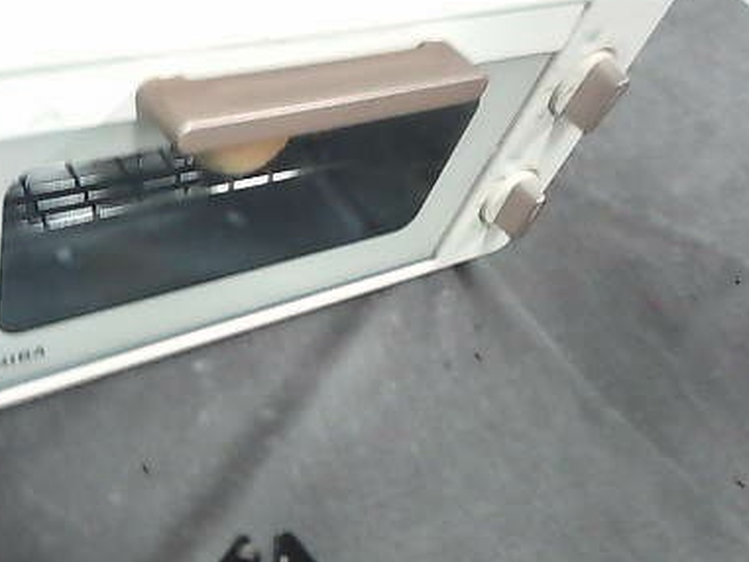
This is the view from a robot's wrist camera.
The remaining forward travel before the fingers are even with the handle is 19 cm.
To point right at the handle, I need to shift 0 cm right and 4 cm up.
